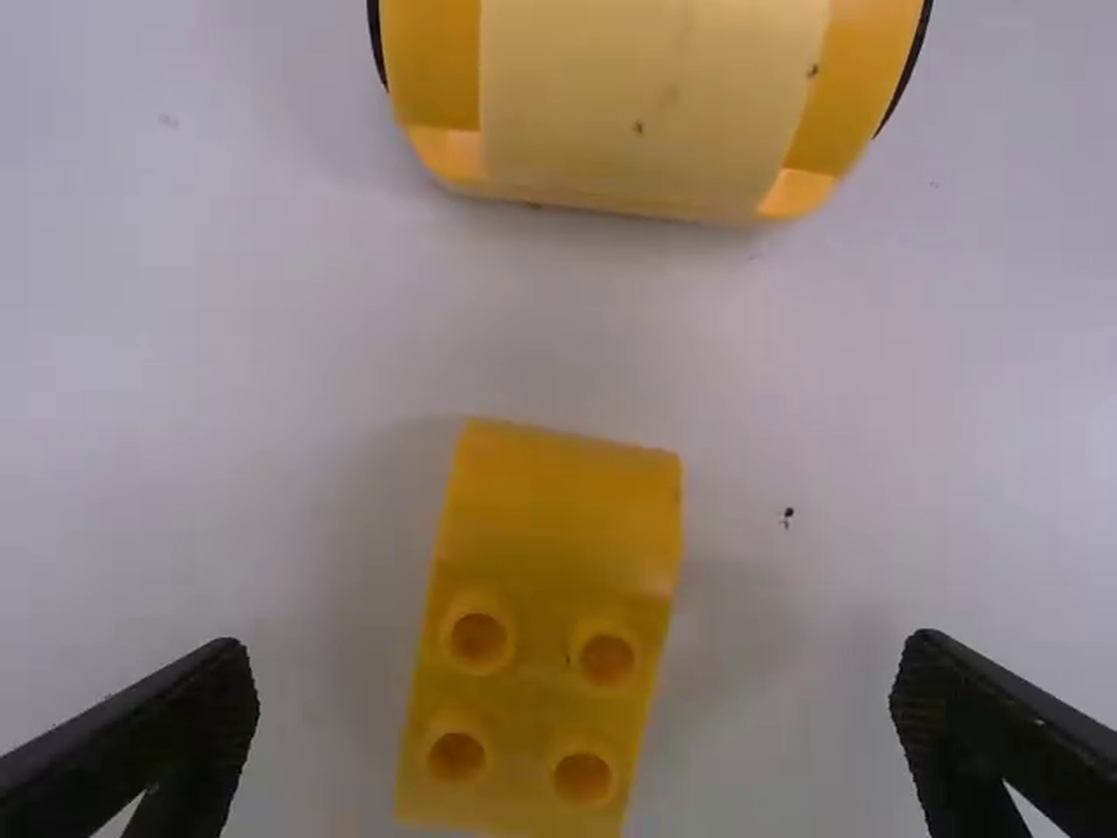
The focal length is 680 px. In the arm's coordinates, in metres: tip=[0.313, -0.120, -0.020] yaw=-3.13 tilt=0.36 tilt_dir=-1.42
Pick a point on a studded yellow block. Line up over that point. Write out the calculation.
Studded yellow block: pixel (550, 648)
Where the gripper would land: (576, 672)
Error right in the image ≈ -0.003 m
Error up in the image ≈ 0.007 m
Image right, in the arm's axes = (cos(yaw), sin(yaw)) = (cos(-3.13), sin(-3.13)) = (-1.000, -0.012)
Image up, in the arm's axes = (-sin(yaw), cos(yaw)) = (0.012, -1.000)
Move = error right × image right + error up × image up = -0.003 × (-1.000, -0.012) + 0.007 × (0.012, -1.000) = (0.003, -0.007) m
Goal = tip + move = (0.313, -0.120) + (0.003, -0.007) = (0.316, -0.127) m
Distance to move = √(0.003² + (-0.007)²) = 0.008 m
Lined up to begin with (within 0.02 m)? 0.008 < 0.02, so yes
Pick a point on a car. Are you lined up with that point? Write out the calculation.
Car: pixel (646, 105)
Where the gripper would land: (576, 672)
Error right in the image ≈ 0.008 m
Error up in the image ≈ 0.068 m
Image right, in the arm's axes = (cos(yaw), sin(yaw)) = (cos(-3.13), sin(-3.13)) = (-1.000, -0.012)
Image up, in the arm's axes = (-sin(yaw), cos(yaw)) = (0.012, -1.000)
Move = error right × image right + error up × image up = 0.008 × (-1.000, -0.012) + 0.068 × (0.012, -1.000) = (-0.007, -0.068) m
Goal = tip + move = (0.313, -0.120) + (-0.007, -0.068) = (0.306, -0.188) m
Distance to move = √((-0.007)² + (-0.068)²) = 0.068 m
Lined up (within 0.02 m)? 0.068 ≥ 0.02, so no
